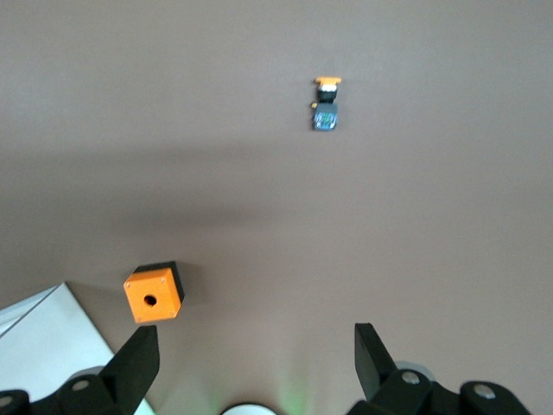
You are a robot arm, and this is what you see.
Q: distance camera the button @ (150, 299)
[A] 1.024 metres
[B] 0.570 metres
A: [B] 0.570 metres
Q: distance camera the point at (441, 222)
[A] 0.381 metres
[B] 0.595 metres
[C] 0.244 metres
A: [B] 0.595 metres
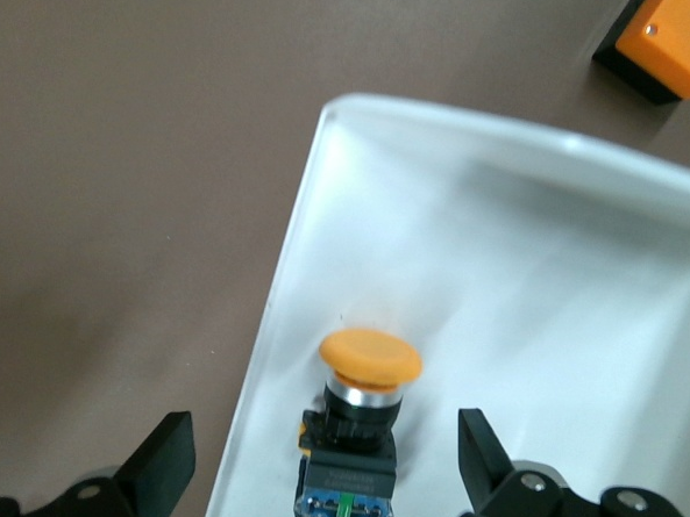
Q: distance camera the button @ (369, 393)
[A] 0.035 metres
[B] 0.075 metres
[C] 0.016 metres
[D] 0.160 metres
A: [D] 0.160 metres
Q: distance camera the point at (333, 30)
[A] 0.255 metres
[B] 0.368 metres
A: [B] 0.368 metres
